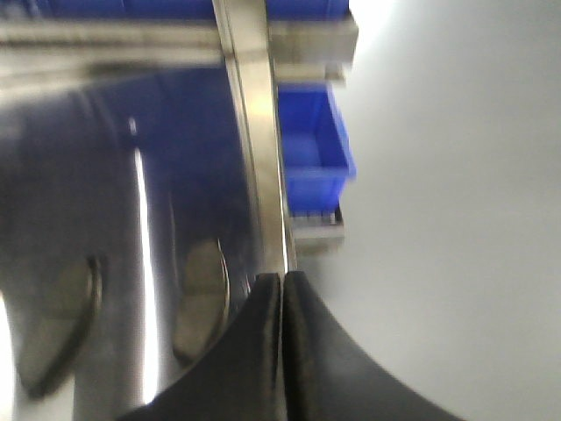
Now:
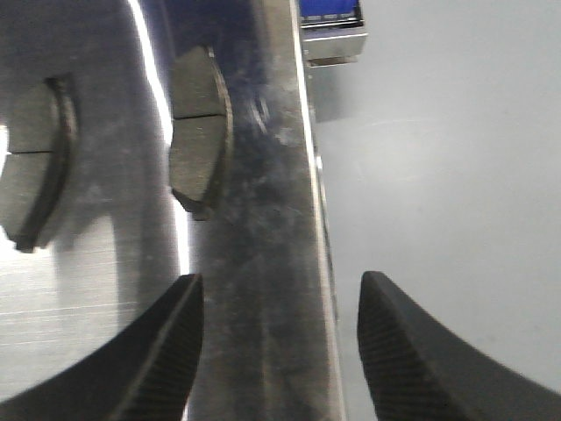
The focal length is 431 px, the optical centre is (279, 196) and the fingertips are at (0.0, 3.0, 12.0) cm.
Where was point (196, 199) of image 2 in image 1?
[195, 354]
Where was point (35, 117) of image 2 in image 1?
[72, 289]
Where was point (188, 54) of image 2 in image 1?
[203, 246]
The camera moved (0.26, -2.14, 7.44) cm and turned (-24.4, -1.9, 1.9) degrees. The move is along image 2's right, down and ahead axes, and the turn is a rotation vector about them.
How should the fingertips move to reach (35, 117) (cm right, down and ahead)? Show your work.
Match in image 1: (72, 289)
Lens distortion: small
Corrected for the turn = (72, 289) rotated by (24.4, 1.9, -1.9) degrees = (90, 109)
Shift in x = 90 - 35 = 55 px
Pixels from centre = 90 - 279 = -189 px
Depth = (focal length × move right - pixels from centre × move ahead) / shift = (431 × 0.26 - (-189) × 7.44) / 55 = (112.06 - (-1406.16)) / 55 = 1518.22 / 55 = 27.6 cm
Right of the camera = (x - centre x) × depth / focal length = (35 - 279) × 27.6 / 431 = -15.6 cm
Down from the camera = (y - centre y) × depth / focal length = (117 - 196) × 27.6 / 431 = -5.1 cm
Offset = (right, down, depth) - fingertips = (-15.6, -5.1, 27.6) - (0.0, 3.0, 12.0) = (-15.6, -8.1, 15.6) cm
Between the fingers? no
